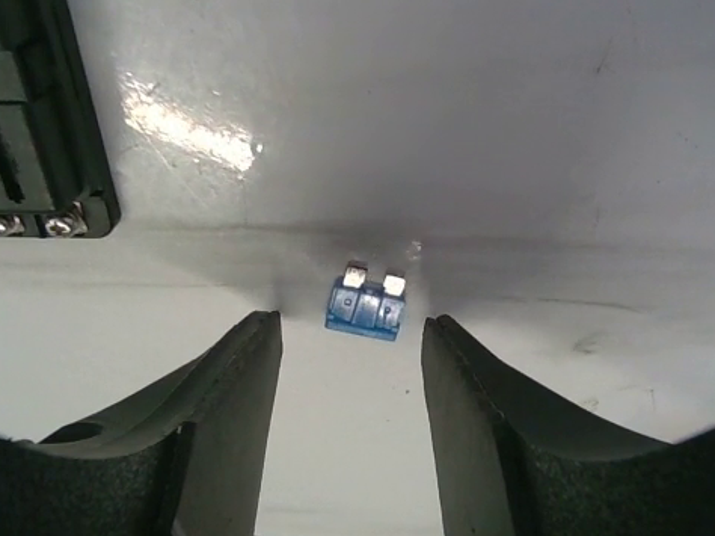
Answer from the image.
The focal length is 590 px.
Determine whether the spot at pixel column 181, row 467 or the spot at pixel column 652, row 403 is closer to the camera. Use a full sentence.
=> Comparing how far the spot at pixel column 181, row 467 and the spot at pixel column 652, row 403 are from the camera, the nearer is the spot at pixel column 181, row 467.
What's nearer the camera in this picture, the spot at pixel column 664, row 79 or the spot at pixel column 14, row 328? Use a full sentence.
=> When the spot at pixel column 664, row 79 and the spot at pixel column 14, row 328 are compared by distance to the camera, the closer is the spot at pixel column 664, row 79.
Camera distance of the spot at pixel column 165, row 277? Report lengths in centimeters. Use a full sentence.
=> The image puts the spot at pixel column 165, row 277 at a depth of 15.6 centimetres.
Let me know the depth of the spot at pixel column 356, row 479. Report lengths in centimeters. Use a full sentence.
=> From where the picture was taken, the spot at pixel column 356, row 479 is about 20.1 centimetres away.
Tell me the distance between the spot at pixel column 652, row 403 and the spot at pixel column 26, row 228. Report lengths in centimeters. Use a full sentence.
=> distance from the spot at pixel column 652, row 403 to the spot at pixel column 26, row 228 is roughly 17.6 centimetres
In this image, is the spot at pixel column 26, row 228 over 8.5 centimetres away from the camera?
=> yes
